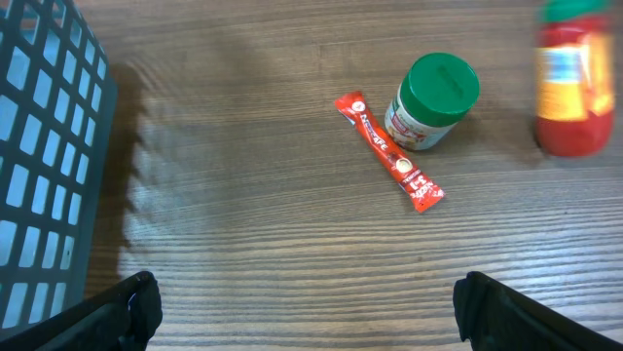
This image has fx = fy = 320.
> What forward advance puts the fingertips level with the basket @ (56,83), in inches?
That'd be 7.0 inches.
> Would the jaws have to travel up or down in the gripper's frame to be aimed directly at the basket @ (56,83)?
For pointing at the basket @ (56,83), the required vertical shift in the gripper's frame is up.
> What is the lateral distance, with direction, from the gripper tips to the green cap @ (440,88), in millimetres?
115 millimetres right to line up with the green cap @ (440,88).
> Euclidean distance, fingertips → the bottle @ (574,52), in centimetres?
Distance is 34.4 centimetres.
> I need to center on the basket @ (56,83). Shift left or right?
Left, as far as I can tell.
